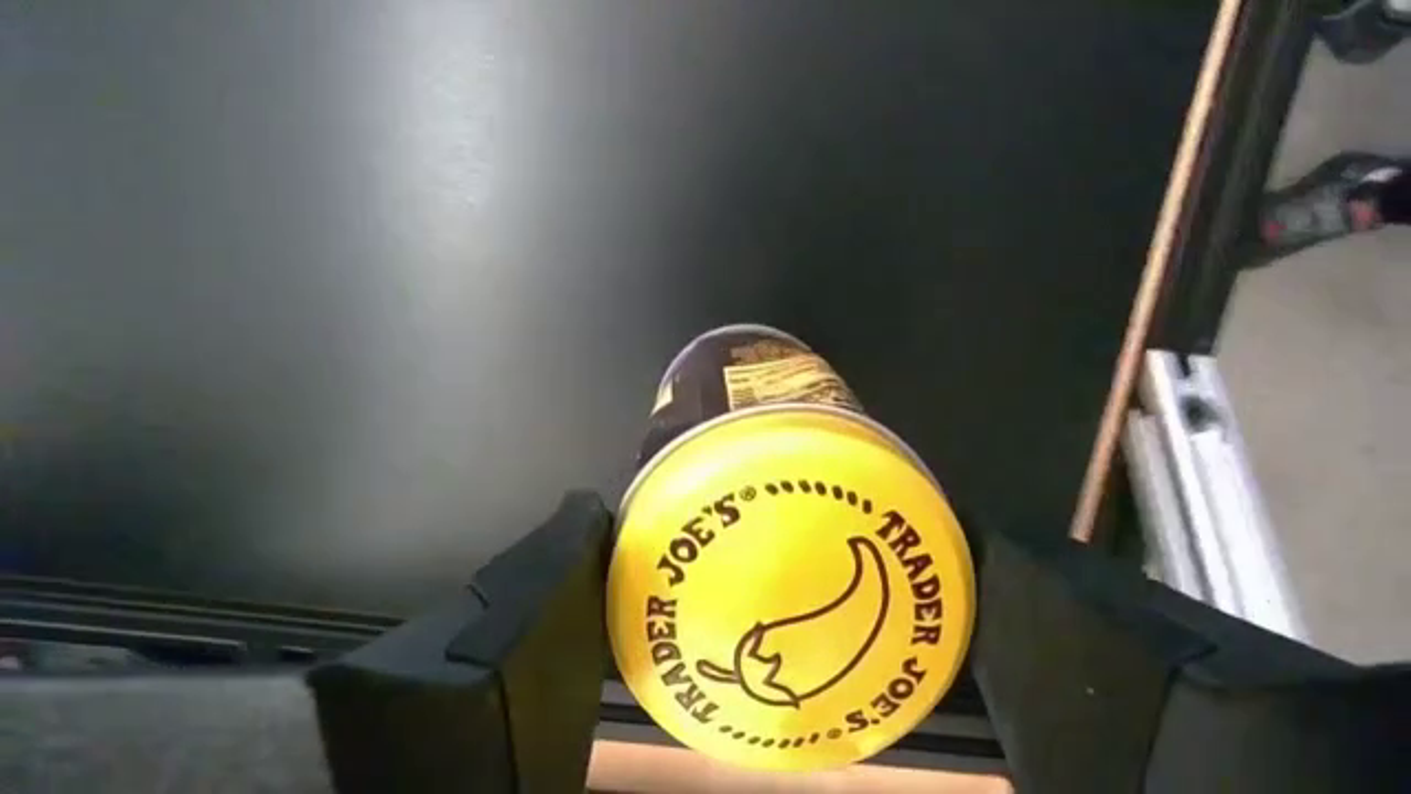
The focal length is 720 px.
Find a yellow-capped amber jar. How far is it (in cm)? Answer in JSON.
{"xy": [792, 596], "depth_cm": 8.7}
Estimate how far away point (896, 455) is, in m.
0.084
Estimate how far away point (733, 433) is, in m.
0.086
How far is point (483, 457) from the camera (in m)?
0.204
